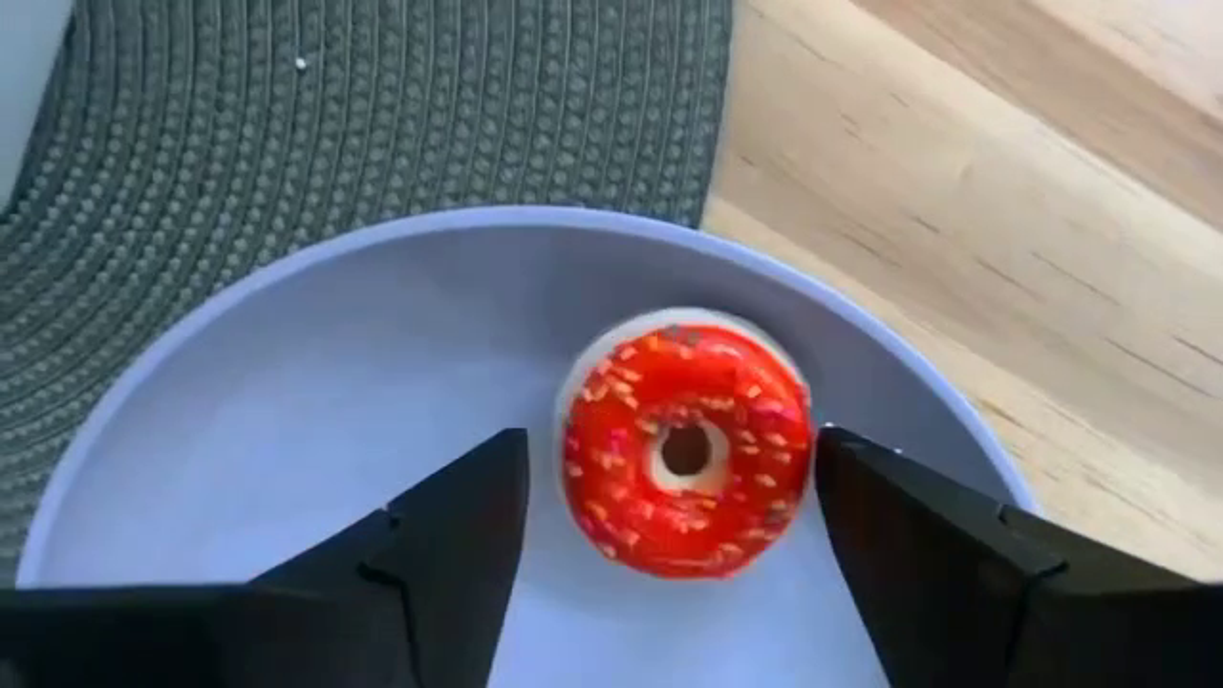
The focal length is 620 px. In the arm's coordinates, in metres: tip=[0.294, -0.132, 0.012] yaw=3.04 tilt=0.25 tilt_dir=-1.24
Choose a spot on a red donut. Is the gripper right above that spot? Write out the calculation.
Red donut: at (686, 446)
Where the gripper would land: (677, 452)
Offset right in the image ~ 0.002 m
Offset up in the image ~ 0.002 m
Image right, in the arm's axes = (cos(yaw), sin(yaw)) = (cos(3.04), sin(3.04)) = (-0.995, 0.101)
Image up, in the arm's axes = (-sin(yaw), cos(yaw)) = (-0.101, -0.995)
Move = offset right * image right + offset up * image up = 0.002 * (-0.995, 0.101) + 0.002 * (-0.101, -0.995) = (-0.002, -0.002) m
Target = tip + move = (0.294, -0.132) + (-0.002, -0.002) = (0.292, -0.134) m
Length of the move = sqrt((-0.002)**2 + (-0.002)**2) = 0.003 m
Lined up (within 0.02 m)? 0.003 < 0.02, so yes
